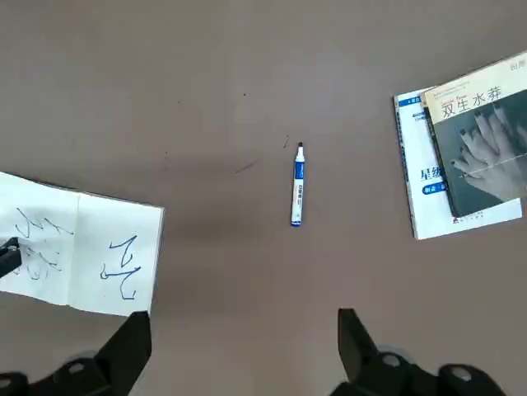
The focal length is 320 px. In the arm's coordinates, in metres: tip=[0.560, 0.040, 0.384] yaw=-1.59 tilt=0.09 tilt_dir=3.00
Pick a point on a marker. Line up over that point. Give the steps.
Marker: pixel (298, 186)
Going straight down, the gripper lands at: (262, 185)
Error right in the image ≈ 0.058 m
Error up in the image ≈ 0.001 m
Image right, in the arm's axes = (cos(yaw), sin(yaw)) = (cos(-1.59), sin(-1.59)) = (-0.019, -1.000)
Image up, in the arm's axes = (-sin(yaw), cos(yaw)) = (1.000, -0.019)
Move = error right × image right + error up × image up = 0.058 × (-0.019, -1.000) + 0.001 × (1.000, -0.019) = (0.000, -0.058) m
Target = tip + move = (0.560, 0.040) + (0.000, -0.058) = (0.560, -0.018) m
Length of the move = √(0.000² + (-0.058)²) = 0.058 m
Lined up before moving (within 0.02 m)? 0.058 ≥ 0.02, so no
